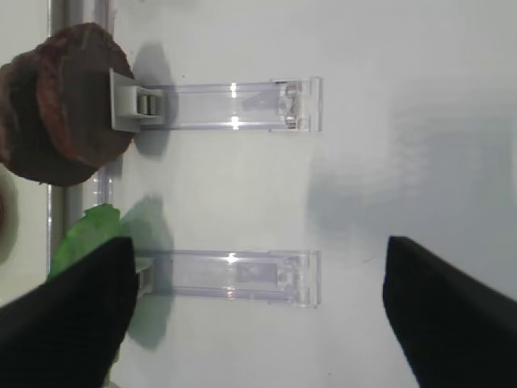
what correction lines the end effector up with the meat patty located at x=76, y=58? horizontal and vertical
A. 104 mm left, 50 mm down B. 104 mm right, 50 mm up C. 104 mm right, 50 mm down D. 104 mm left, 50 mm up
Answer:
D. 104 mm left, 50 mm up
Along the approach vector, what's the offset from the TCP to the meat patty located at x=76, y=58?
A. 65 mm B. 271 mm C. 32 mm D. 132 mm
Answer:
D. 132 mm
